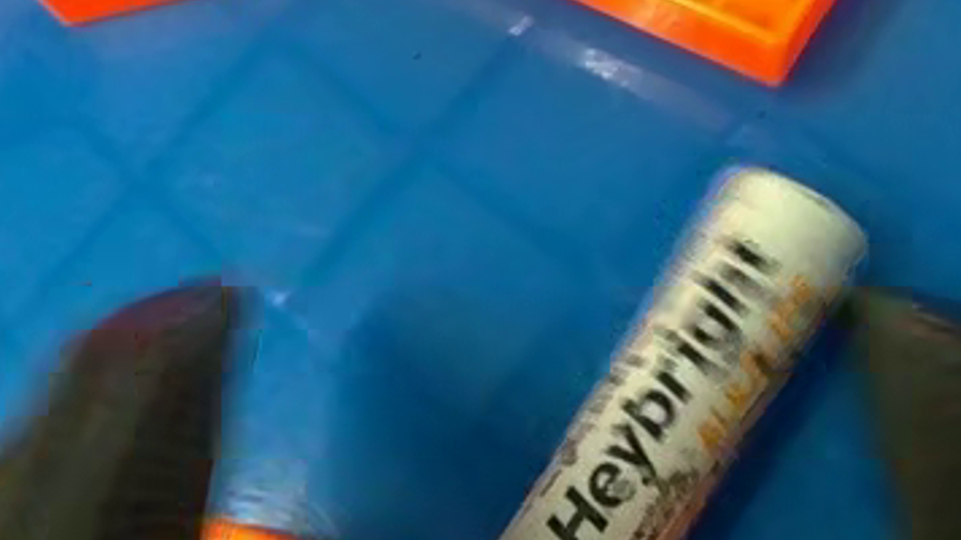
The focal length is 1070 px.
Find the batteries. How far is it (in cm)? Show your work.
Pixel: (681, 409)
Opposite edges: (603, 378), (732, 457)
Apparent size = sqrt((732 - 603)**2 + (457 - 378)**2) = 151 px
Real size ~ 1.4 cm
Depth = focal length * real size / apparent size = 1070 * 1.4 / 151 = 9.9 cm
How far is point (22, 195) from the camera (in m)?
0.136
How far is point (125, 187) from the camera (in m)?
0.133
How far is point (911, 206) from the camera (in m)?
0.104
